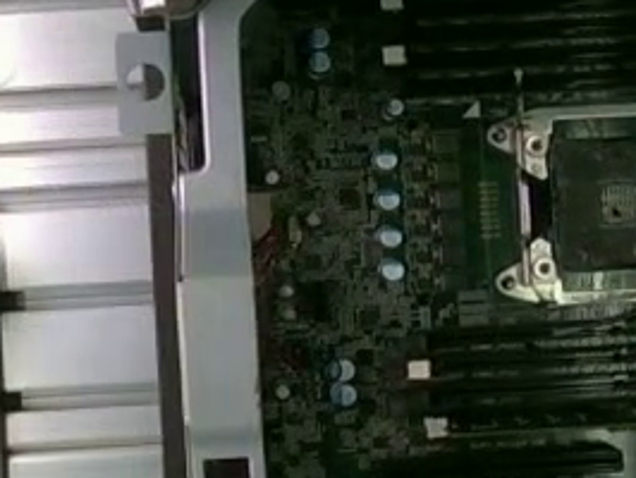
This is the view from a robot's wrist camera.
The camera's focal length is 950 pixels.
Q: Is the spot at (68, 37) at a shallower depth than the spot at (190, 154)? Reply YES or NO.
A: NO
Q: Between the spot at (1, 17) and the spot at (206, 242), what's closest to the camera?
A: spot at (206, 242)
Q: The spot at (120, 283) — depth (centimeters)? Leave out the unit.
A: 37.1
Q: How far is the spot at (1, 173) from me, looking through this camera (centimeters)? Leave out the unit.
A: 36.8
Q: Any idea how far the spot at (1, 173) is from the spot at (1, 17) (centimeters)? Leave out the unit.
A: 6.2
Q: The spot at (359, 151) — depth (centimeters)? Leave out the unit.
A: 36.2
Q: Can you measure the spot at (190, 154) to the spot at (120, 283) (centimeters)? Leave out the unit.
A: 16.0
